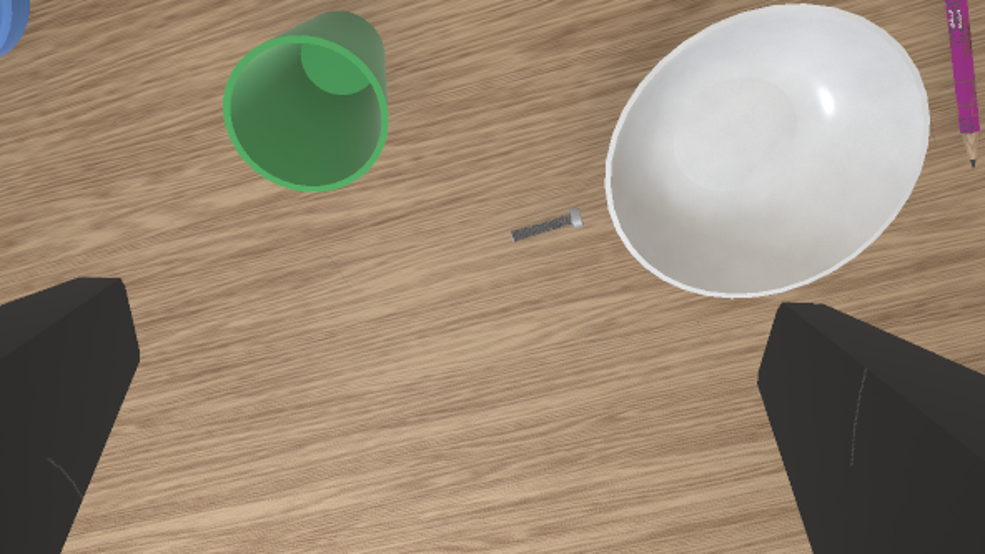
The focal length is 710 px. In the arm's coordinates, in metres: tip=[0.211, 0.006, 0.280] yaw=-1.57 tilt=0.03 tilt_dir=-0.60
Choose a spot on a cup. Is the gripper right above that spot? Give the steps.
Cup: pixel (311, 103)
Spot straight below the gripper: (452, 1)
Error right in the image ≈ -0.072 m
Error up in the image ≈ -0.050 m
Image right, in the arm's axes = (cos(yaw), sin(yaw)) = (cos(-1.57), sin(-1.57)) = (0.001, -1.000)
Image up, in the arm's axes = (-sin(yaw), cos(yaw)) = (1.000, 0.001)
Move = error right × image right + error up × image up = -0.072 × (0.001, -1.000) + (-0.050) × (1.000, 0.001) = (-0.050, 0.072) m
Target = tip + move = (0.211, 0.006) + (-0.050, 0.072) = (0.161, 0.078) m
Distance to move = √((-0.050)² + 0.072²) = 0.088 m
Lined up (within 0.02 m)? 0.088 ≥ 0.02, so no
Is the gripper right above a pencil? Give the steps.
Pencil: pixel (959, 29)
Spot straight below the gripper: (452, 1)
Error right in the image ≈ 0.265 m
Error up in the image ≈ -0.002 m
Image right, in the arm's axes = (cos(yaw), sin(yaw)) = (cos(-1.57), sin(-1.57)) = (0.001, -1.000)
Image up, in the arm's axes = (-sin(yaw), cos(yaw)) = (1.000, 0.001)
Move = error right × image right + error up × image up = 0.265 × (0.001, -1.000) + (-0.002) × (1.000, 0.001) = (-0.002, -0.265) m
Target = tip + move = (0.211, 0.006) + (-0.002, -0.265) = (0.209, -0.259) m
Distance to move = √((-0.002)² + (-0.265)²) = 0.265 m
Lined up (within 0.02 m)? 0.265 ≥ 0.02, so no
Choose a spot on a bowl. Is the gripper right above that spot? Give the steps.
Bowl: pixel (767, 150)
Spot straight below the gripper: (452, 1)
Error right in the image ≈ 0.184 m
Error up in the image ≈ -0.076 m
Image right, in the arm's axes = (cos(yaw), sin(yaw)) = (cos(-1.57), sin(-1.57)) = (0.001, -1.000)
Image up, in the arm's axes = (-sin(yaw), cos(yaw)) = (1.000, 0.001)
Move = error right × image right + error up × image up = 0.184 × (0.001, -1.000) + (-0.076) × (1.000, 0.001) = (-0.076, -0.184) m
Target = tip + move = (0.211, 0.006) + (-0.076, -0.184) = (0.135, -0.178) m
Distance to move = √((-0.076)² + (-0.184)²) = 0.199 m
Lined up (within 0.02 m)? 0.199 ≥ 0.02, so no
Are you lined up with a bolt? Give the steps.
Bolt: pixel (549, 225)
Spot straight below the gripper: (452, 1)
Error right in the image ≈ 0.063 m
Error up in the image ≈ -0.127 m
Image right, in the arm's axes = (cos(yaw), sin(yaw)) = (cos(-1.57), sin(-1.57)) = (0.001, -1.000)
Image up, in the arm's axes = (-sin(yaw), cos(yaw)) = (1.000, 0.001)
Move = error right × image right + error up × image up = 0.063 × (0.001, -1.000) + (-0.127) × (1.000, 0.001) = (-0.127, -0.063) m
Target = tip + move = (0.211, 0.006) + (-0.127, -0.063) = (0.084, -0.057) m
Distance to move = √((-0.127)² + (-0.063)²) = 0.142 m
Lined up (within 0.02 m)? 0.142 ≥ 0.02, so no
